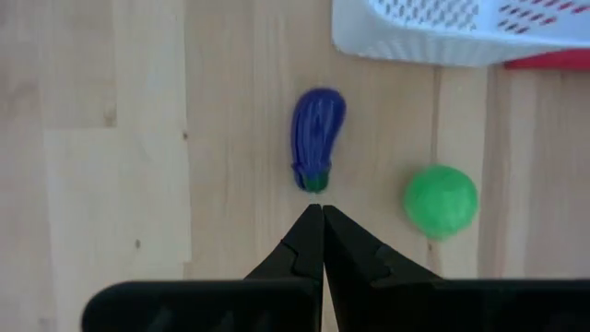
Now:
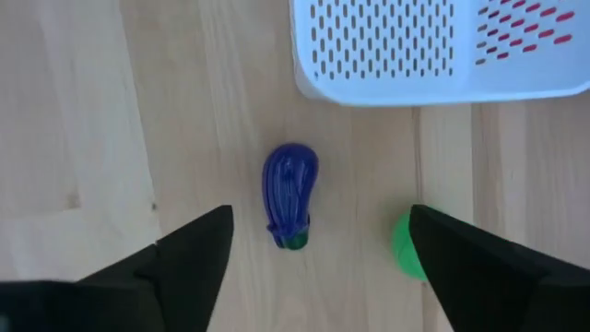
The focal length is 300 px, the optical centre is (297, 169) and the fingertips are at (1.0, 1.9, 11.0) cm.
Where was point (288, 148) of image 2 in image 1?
[319, 91]
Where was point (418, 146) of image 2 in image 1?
[436, 112]
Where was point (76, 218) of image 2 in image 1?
[110, 136]
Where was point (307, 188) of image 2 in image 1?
[333, 131]
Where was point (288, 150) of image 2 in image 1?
[319, 93]
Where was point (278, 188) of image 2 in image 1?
[307, 126]
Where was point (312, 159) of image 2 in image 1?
[341, 103]
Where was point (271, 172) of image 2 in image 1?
[302, 111]
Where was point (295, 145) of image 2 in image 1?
[326, 89]
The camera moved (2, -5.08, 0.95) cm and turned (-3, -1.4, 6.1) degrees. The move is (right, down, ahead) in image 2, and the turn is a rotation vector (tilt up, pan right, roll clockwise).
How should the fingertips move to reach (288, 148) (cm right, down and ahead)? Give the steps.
Same point in image 1: (319, 91)
Lens distortion: small
Corrected for the turn = (319, 91) rotated by (3, 1.4, -6.1) degrees = (317, 72)
Disparity in y = 72 - 148 = -76 px
Pixels from centre = 72 - 169 = -97 px
Depth = (focal length * move down - pixels from centre * move ahead) / disparity = (300 * (-5.08) - (-97) * 0.95) / (-76) = (-1524 - (-92.15)) / (-76) = -1431.85 / (-76) = 18.8 cm
Right of the camera = (x - centre x) * depth / focal length = (288 - 297) * 18.8 / 300 = -0.6 cm
Down from the camera = (y - centre y) * depth / focal length = (148 - 169) * 18.8 / 300 = -1.3 cm
From the fingertips = (right, down, depth) - fingertips = (-0.6, -1.3, 18.8) - (1.0, 1.9, 11.0) = (-1.6, -3.2, 7.8) cm
Between the fingers? no
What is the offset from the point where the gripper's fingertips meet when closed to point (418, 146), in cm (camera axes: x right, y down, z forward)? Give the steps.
Same point in image 1: (436, 112)
Lens distortion: small
Corrected for the turn = (436, 112) rotated by (3, 1.4, -6.1) degrees = (439, 80)
Disparity in y = 80 - 146 = -66 px
Pixels from centre = 80 - 169 = -89 px
Depth = (focal length * move down - pixels from centre * move ahead) / disparity = (300 * (-5.08) - (-89) * 0.95) / (-66) = (-1524 - (-84.55)) / (-66) = -1439.45 / (-66) = 21.8 cm
Right of the camera = (x - centre x) * depth / focal length = (418 - 297) * 21.8 / 300 = 8.8 cm
Down from the camera = (y - centre y) * depth / focal length = (146 - 169) * 21.8 / 300 = -1.7 cm
From the fingertips = (right, down, depth) - fingertips = (8.8, -1.7, 21.8) - (1.0, 1.9, 11.0) = (7.8, -3.6, 10.8) cm
Between the fingers? no
